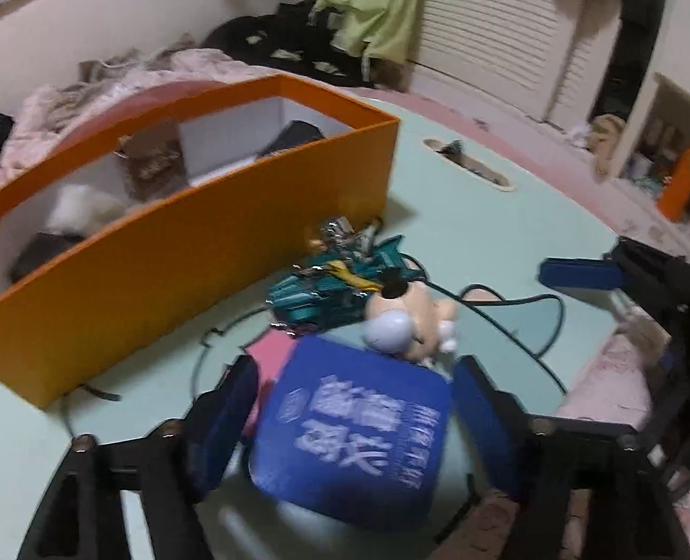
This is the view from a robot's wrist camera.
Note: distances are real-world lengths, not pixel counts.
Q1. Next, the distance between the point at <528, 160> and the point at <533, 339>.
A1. Roughly 802 mm.

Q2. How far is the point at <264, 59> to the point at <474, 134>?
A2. Somewhere around 751 mm.

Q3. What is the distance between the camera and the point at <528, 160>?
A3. 755 mm, roughly.

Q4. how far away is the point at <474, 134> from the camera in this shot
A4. It's 773 mm away.

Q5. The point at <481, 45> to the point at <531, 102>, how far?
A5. About 231 mm, straight-line.

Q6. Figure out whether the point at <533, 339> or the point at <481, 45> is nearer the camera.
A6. The point at <533, 339>, it seems.

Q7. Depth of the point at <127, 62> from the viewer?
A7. About 739 mm.

